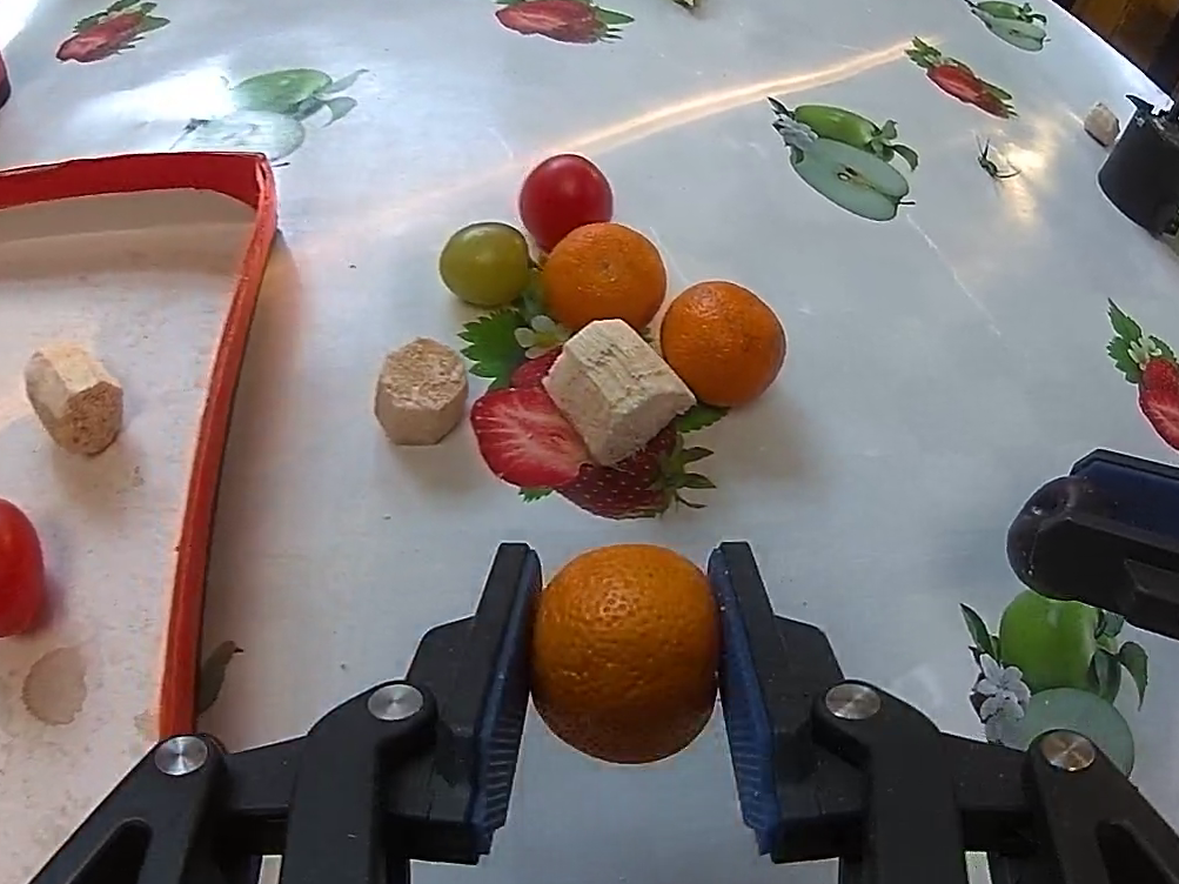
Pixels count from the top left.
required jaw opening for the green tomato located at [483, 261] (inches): 1.1
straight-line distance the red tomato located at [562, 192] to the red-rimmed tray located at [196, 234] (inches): 5.2
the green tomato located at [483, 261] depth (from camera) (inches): 8.3
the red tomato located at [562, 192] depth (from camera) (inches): 8.9
